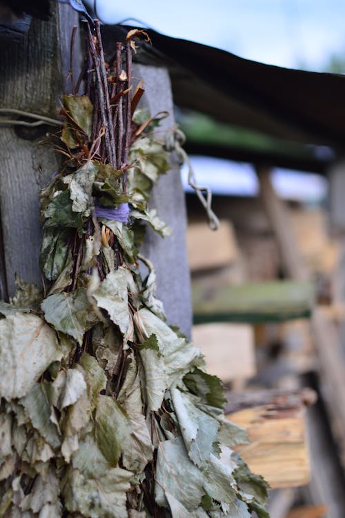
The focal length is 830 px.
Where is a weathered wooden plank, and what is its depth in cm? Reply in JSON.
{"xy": [252, 301], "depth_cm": 134.8}
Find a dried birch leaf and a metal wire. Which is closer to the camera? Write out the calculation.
Dried birch leaf: pixel (195, 428), depth ≈ 71.8 cm
Metal wire: pixel (184, 159), depth ≈ 85.6 cm
Depths: 71.8 < 85.6
Closer: dried birch leaf
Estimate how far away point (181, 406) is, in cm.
73.0
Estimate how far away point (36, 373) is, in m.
0.68
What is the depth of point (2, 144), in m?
0.77
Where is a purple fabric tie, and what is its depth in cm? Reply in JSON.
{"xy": [113, 213], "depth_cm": 72.9}
